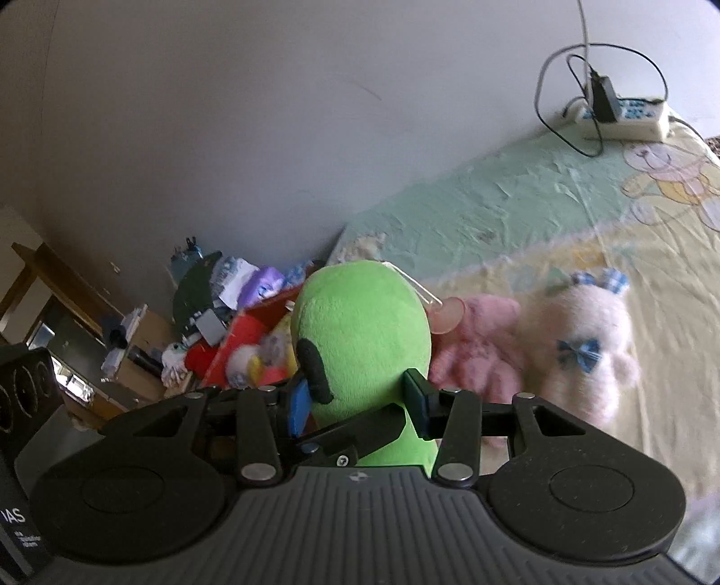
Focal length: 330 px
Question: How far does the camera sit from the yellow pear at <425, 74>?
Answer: No yellow pear in this image

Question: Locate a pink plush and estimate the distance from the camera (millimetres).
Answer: <477, 351>, 287 mm

